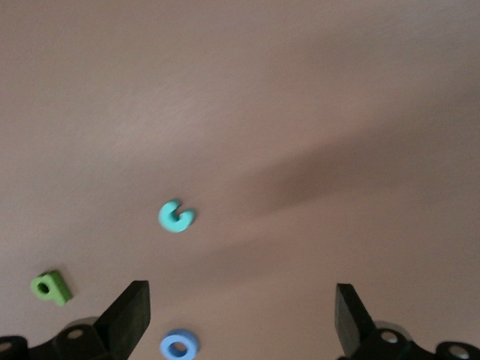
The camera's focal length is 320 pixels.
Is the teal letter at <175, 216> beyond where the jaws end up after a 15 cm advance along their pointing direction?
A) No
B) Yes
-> A
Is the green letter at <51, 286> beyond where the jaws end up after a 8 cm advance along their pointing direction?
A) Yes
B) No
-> A
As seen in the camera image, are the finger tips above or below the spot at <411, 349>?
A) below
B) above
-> B
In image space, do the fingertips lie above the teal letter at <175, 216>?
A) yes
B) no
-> B
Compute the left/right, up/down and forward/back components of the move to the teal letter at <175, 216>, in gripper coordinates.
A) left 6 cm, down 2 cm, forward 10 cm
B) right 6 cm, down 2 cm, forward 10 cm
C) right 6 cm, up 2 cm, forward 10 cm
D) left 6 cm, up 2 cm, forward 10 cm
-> D
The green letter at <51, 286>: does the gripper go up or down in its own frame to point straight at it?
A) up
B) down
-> B
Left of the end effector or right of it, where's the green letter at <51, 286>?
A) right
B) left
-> B
